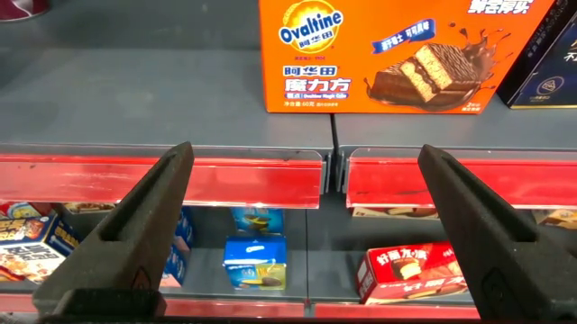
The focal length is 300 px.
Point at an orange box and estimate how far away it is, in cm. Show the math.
Position in the image: (388, 54)
Opposite edges: (261, 57), (517, 57)
Span in pixels = 517 − 261 = 256 px
True span ≈ 17.1 cm
Distance from the camera = focal length × true span ÷ span in pixels = 300 × 17.1 ÷ 256 = 20.0 cm
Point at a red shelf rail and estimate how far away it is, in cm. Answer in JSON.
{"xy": [225, 180], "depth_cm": 21.6}
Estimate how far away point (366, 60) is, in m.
0.200
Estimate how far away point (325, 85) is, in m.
0.216
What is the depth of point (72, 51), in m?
0.307
